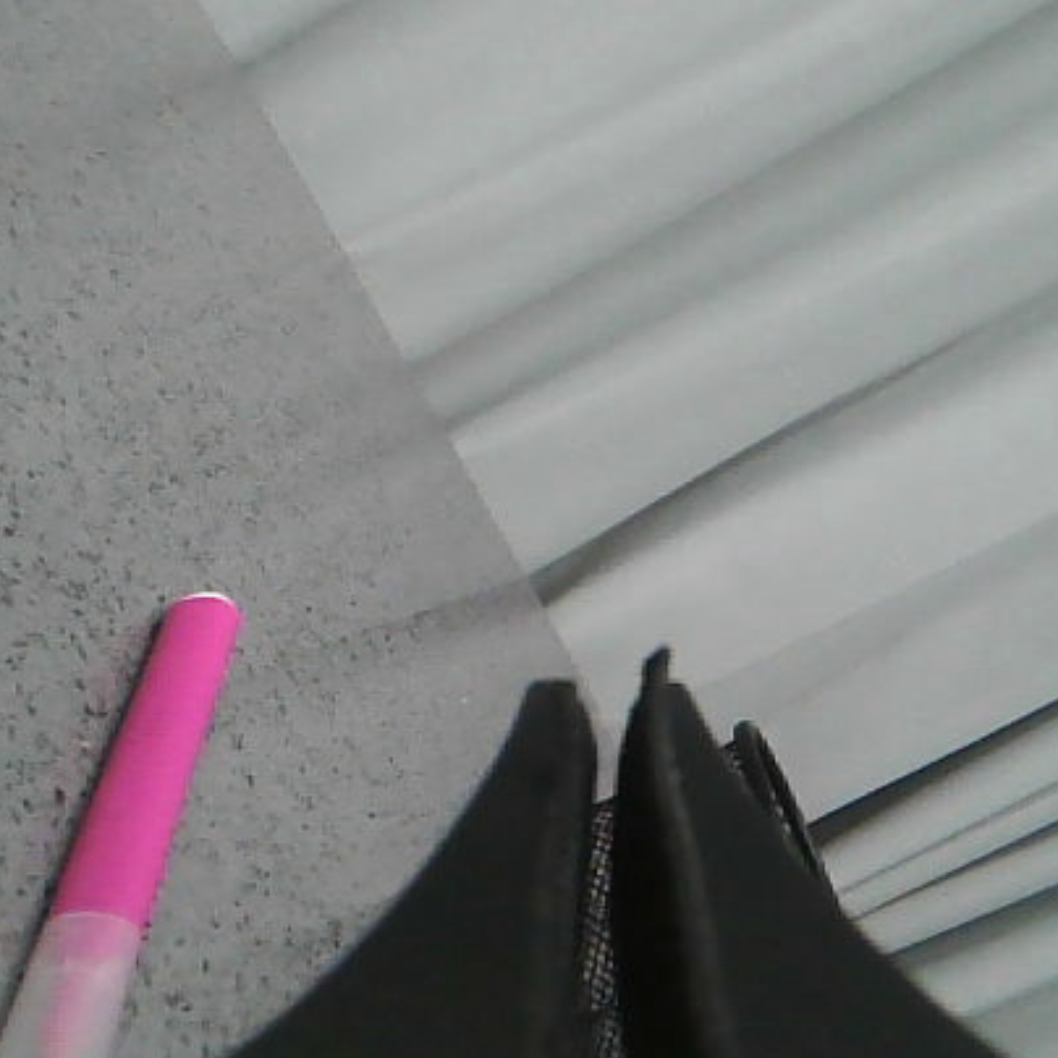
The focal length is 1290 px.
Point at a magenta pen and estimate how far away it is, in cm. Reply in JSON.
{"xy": [145, 805], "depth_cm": 23.0}
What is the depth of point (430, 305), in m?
0.621
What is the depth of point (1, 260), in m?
0.293
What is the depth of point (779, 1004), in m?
0.069
